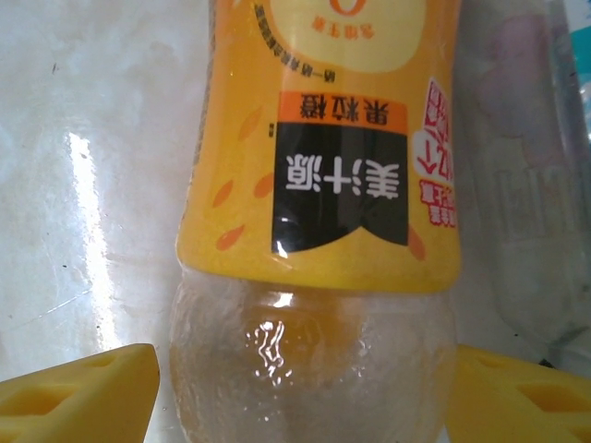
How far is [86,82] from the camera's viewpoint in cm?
11.5

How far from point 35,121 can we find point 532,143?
16.3cm

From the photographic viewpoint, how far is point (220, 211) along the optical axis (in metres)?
0.07

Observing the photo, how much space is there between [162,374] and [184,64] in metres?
0.10

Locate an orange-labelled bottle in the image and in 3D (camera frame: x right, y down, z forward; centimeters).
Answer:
(318,158), at (0.4, -1.3, 6.8)

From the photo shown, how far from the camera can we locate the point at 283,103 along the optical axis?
69mm

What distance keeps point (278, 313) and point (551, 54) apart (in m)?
0.13

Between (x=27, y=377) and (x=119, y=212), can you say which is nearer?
(x=27, y=377)

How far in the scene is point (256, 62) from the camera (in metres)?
0.07

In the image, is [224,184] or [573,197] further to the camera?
[573,197]

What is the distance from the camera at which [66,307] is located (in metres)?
0.11

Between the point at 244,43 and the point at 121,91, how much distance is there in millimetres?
63

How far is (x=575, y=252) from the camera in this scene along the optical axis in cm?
12.2

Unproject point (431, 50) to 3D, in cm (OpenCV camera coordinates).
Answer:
(2.8, -3.6, 7.4)

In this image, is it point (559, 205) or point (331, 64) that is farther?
point (559, 205)

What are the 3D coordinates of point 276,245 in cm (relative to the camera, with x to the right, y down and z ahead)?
(-0.4, 0.4, 6.8)

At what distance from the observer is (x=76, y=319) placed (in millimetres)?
113

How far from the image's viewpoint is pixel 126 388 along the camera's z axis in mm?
78
